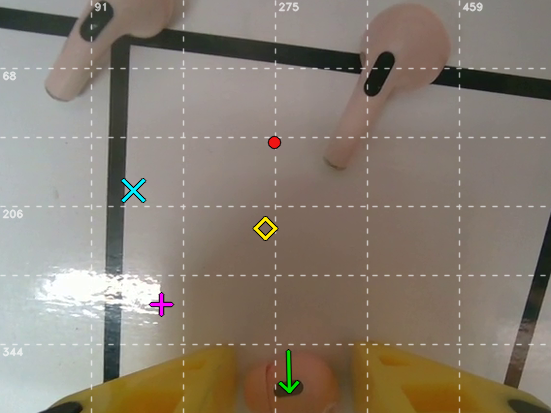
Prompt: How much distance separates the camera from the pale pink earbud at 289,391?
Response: Approximately 0.079 meters.

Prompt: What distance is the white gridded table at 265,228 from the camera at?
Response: Approximately 0.086 meters.

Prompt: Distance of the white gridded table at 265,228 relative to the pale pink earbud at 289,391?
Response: Approximately 0.035 meters.

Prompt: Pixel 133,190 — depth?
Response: Approximately 0.086 meters.

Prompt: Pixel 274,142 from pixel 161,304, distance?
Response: Approximately 0.046 meters.

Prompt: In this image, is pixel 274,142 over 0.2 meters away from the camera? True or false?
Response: False.

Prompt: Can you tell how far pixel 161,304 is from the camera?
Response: Approximately 0.090 meters.

